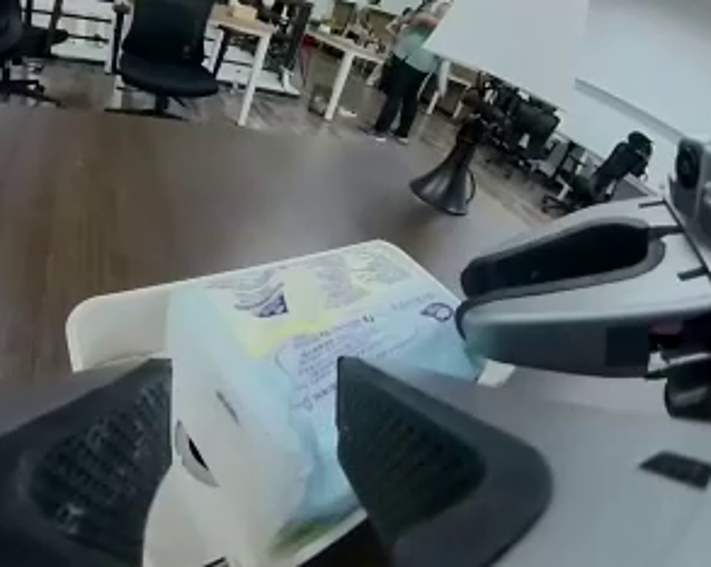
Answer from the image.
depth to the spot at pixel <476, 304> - 15.9 cm.
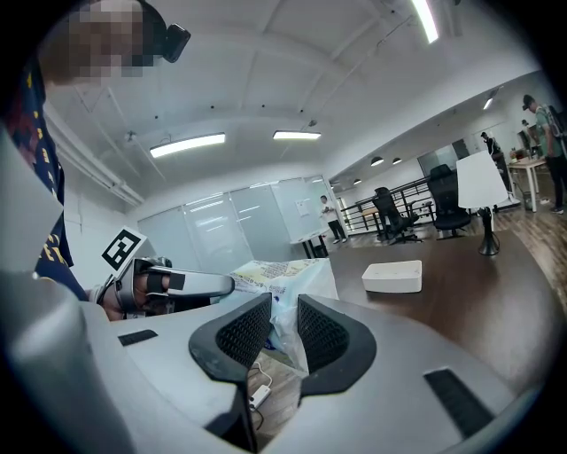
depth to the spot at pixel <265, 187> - 331.7 cm.
